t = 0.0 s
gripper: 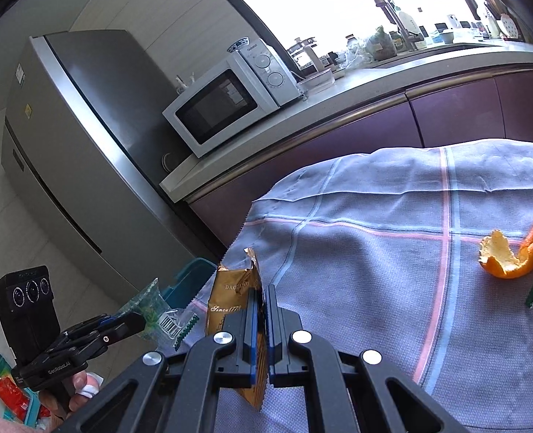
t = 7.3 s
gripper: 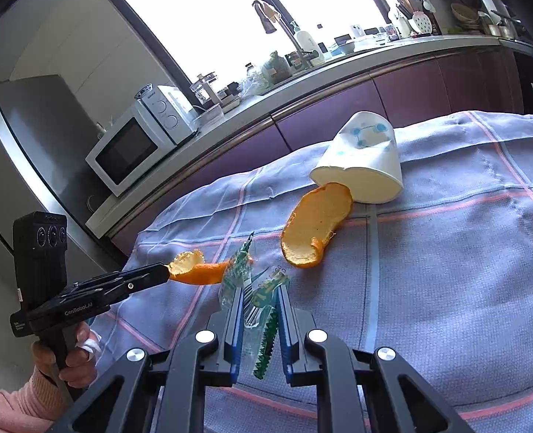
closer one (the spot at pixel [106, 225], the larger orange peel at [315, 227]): the larger orange peel at [315, 227]
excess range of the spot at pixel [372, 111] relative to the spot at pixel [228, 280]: 435mm
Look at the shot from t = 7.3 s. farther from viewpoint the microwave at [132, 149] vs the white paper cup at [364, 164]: the microwave
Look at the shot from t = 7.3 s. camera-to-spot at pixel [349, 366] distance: 56mm
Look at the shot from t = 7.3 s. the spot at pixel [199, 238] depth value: 307mm
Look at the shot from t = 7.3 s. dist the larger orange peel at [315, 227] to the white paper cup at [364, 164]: 65mm
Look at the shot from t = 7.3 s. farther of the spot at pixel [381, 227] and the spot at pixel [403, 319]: the spot at pixel [381, 227]
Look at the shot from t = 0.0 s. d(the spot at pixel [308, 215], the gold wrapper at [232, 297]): 175mm
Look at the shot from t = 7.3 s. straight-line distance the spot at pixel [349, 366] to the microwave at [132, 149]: 939mm
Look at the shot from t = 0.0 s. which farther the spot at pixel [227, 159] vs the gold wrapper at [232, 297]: the spot at pixel [227, 159]
